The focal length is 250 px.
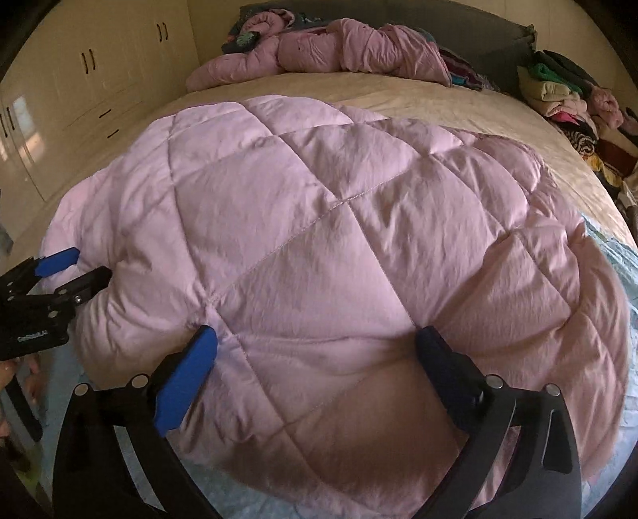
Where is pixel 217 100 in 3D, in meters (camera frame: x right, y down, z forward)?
(-0.382, -0.614, 0.726)

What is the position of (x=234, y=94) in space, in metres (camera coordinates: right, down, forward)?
(-0.327, -0.653, 0.752)

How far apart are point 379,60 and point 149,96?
1.997 m

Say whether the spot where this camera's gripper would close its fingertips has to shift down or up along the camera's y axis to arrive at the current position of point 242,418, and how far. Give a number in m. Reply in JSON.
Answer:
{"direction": "down", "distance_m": 0.024}

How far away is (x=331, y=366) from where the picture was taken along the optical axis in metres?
0.089

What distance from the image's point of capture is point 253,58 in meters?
0.879

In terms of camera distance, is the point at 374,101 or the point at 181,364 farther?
the point at 374,101

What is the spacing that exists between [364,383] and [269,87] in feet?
3.193

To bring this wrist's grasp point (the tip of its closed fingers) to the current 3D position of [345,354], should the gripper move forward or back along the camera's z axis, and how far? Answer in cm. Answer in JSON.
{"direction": "back", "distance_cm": 3.8}

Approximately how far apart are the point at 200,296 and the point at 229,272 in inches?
0.69

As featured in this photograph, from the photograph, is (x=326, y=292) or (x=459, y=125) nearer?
(x=326, y=292)

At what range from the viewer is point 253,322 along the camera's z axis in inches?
3.82

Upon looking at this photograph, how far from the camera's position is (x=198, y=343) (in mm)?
81

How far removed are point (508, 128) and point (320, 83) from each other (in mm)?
622

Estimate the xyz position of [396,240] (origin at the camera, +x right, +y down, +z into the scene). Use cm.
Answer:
(3.5, -0.9, 10.4)

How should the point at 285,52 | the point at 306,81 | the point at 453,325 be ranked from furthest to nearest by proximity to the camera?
1. the point at 285,52
2. the point at 306,81
3. the point at 453,325

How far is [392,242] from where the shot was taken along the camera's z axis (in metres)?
0.104

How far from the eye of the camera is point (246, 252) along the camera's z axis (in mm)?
105

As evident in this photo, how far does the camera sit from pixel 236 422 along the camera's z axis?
0.076 meters

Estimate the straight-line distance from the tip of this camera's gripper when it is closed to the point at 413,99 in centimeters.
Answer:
65.6

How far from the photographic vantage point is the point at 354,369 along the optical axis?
89 mm

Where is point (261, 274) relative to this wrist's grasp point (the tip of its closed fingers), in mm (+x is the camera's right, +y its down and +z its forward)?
(-25, -31, -27)

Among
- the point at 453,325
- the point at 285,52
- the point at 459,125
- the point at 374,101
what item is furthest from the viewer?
the point at 285,52

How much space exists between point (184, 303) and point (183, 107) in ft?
3.490

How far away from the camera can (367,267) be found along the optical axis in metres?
0.100
